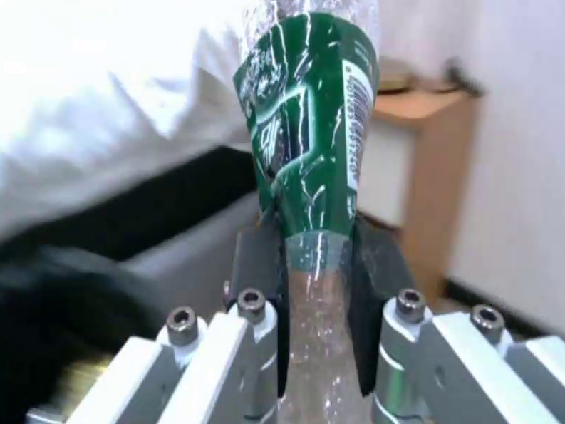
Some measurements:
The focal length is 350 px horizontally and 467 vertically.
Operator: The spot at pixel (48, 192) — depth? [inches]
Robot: 22.3 inches
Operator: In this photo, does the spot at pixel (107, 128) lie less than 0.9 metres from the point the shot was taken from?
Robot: yes
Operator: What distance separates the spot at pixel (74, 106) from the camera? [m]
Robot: 0.564 metres
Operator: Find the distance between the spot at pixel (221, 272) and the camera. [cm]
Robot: 86.0 centimetres
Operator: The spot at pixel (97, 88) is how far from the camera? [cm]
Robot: 58.5 centimetres
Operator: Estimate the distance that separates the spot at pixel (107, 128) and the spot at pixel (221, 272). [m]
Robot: 0.373 metres
